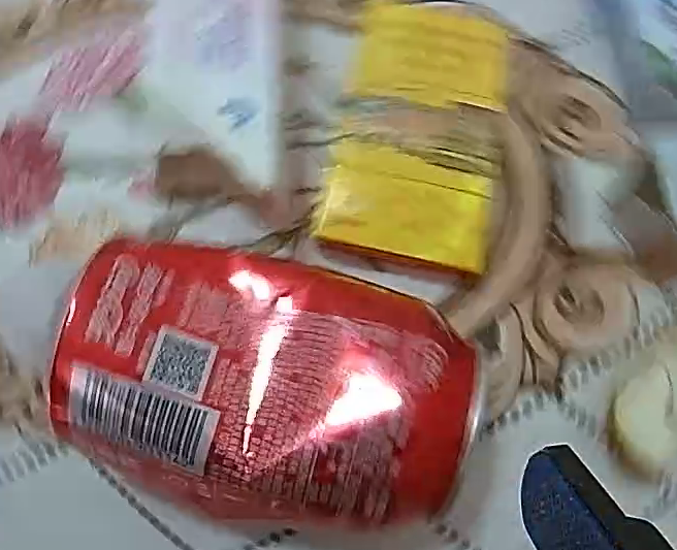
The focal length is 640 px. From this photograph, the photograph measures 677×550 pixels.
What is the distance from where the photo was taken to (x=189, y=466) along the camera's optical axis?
0.524 feet

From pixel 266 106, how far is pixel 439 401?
0.110 meters

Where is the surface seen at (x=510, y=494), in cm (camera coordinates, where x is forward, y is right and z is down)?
(20.4, 6.0, 7.4)

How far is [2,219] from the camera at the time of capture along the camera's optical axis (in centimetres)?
22.8

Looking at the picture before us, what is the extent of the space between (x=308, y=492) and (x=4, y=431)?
0.123m

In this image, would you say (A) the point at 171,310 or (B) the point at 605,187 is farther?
(B) the point at 605,187

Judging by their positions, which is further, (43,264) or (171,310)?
(43,264)

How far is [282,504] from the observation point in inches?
6.32

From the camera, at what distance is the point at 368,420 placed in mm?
157

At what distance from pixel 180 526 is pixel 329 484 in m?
0.073

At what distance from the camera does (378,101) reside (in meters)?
0.228

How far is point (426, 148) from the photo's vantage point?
0.732 feet

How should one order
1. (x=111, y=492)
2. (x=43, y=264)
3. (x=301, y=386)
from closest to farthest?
(x=301, y=386)
(x=111, y=492)
(x=43, y=264)

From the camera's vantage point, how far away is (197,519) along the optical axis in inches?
7.88

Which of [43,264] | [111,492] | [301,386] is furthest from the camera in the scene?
[43,264]

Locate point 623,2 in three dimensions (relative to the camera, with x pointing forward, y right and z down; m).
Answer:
(0.221, 0.118, -0.107)

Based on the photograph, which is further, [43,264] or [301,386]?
[43,264]

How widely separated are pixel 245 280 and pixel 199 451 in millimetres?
47

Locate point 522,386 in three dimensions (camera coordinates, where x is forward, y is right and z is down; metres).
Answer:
(0.214, 0.065, 0.038)

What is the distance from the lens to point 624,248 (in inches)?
8.93

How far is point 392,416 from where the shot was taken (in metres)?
0.158

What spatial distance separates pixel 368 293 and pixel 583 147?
4.92 inches

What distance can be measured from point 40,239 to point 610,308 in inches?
8.51
